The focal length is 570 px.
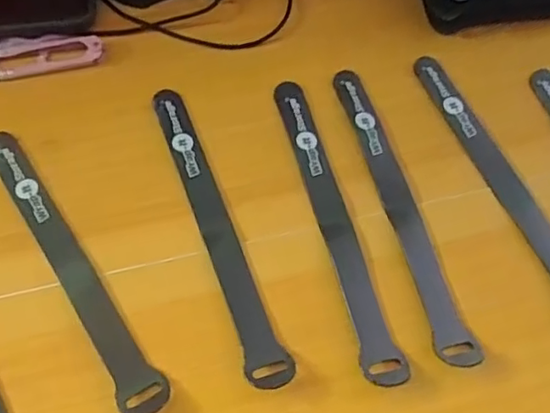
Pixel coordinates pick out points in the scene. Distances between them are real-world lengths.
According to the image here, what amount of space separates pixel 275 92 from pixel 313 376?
179mm

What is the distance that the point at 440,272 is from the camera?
0.329 metres

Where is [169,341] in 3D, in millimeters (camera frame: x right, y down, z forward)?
(-58, 74, 314)

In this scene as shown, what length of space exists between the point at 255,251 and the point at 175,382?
0.276 feet

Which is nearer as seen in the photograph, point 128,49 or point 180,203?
point 180,203

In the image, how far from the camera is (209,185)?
1.147 feet

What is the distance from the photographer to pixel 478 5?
0.376 m

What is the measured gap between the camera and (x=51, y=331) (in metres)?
0.314

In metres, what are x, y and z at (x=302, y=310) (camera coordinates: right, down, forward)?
(0.015, 0.058, 0.319)

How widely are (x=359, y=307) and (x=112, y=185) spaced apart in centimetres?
16.4

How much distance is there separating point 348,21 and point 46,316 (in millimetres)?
271

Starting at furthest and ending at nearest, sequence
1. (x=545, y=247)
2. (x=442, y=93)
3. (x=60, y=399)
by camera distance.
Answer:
1. (x=442, y=93)
2. (x=545, y=247)
3. (x=60, y=399)

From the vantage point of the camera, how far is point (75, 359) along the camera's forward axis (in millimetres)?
308

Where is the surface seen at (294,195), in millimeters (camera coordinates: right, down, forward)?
(12, -7, 347)

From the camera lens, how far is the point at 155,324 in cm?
31.7

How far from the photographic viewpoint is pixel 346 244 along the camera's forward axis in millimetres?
334

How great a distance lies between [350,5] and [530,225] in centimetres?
19.2

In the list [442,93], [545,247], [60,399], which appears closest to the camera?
[60,399]

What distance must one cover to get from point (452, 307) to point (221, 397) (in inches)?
5.38

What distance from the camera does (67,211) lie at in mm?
343

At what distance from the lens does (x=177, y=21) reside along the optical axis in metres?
0.395

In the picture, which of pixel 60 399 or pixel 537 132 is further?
pixel 537 132

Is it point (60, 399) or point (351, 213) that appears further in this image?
point (351, 213)
